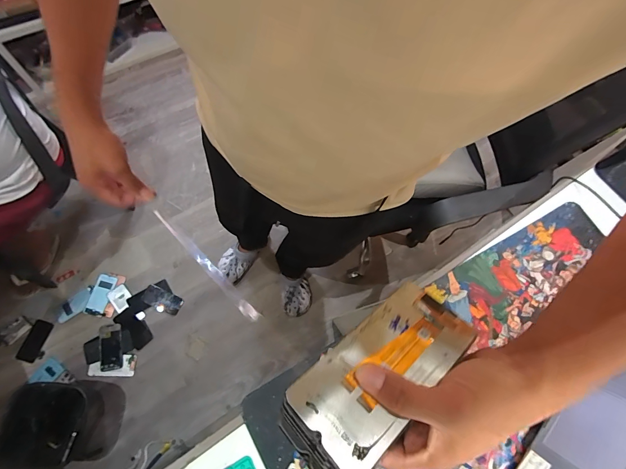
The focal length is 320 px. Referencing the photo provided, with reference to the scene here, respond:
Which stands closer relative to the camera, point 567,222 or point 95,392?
point 567,222

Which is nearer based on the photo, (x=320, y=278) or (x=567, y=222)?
(x=567, y=222)

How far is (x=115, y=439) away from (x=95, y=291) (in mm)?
515

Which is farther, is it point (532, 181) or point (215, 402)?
point (215, 402)

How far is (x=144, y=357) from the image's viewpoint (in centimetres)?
109.9

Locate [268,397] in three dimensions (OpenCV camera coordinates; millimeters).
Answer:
(-64, 230, 440)

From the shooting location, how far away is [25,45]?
4.018 ft

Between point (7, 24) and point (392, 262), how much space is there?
5.876 ft

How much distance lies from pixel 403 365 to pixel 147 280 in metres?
1.165

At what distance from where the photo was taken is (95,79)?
0.380 metres

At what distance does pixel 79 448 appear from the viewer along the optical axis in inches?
38.17

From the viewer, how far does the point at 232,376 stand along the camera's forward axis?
45.93 inches

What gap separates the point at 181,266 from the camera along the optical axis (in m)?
1.229

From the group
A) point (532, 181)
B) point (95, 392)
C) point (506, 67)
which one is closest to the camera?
point (506, 67)

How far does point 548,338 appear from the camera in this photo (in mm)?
252

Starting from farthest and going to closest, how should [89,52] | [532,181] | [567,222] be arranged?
[532,181]
[567,222]
[89,52]

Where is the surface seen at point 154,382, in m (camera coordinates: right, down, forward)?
(-0.565, 0.526, 1.084)

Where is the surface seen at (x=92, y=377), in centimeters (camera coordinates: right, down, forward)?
(-78.0, 50.4, 106.0)

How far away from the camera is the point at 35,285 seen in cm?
111.6

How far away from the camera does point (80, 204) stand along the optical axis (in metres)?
1.195

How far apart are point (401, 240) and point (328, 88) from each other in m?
1.232

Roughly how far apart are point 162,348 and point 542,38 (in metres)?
1.266

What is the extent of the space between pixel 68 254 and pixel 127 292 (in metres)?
0.283
